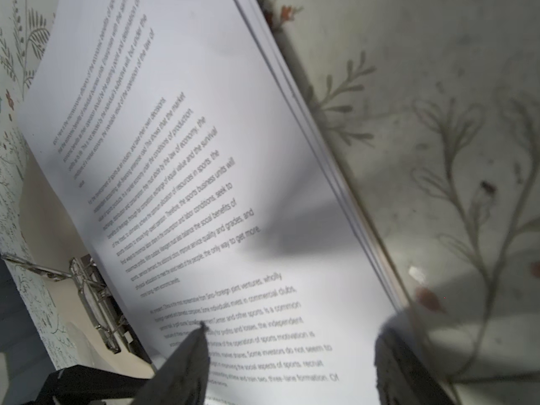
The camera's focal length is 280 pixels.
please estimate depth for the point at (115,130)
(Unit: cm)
Approximately 15.4 centimetres
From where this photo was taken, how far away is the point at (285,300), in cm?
Approximately 11.9 centimetres
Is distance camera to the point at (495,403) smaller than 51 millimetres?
Nope
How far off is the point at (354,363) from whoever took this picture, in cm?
Approximately 10.7 centimetres
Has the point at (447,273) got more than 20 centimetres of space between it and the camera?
Nope
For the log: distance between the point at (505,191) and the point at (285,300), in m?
Approximately 0.085 metres
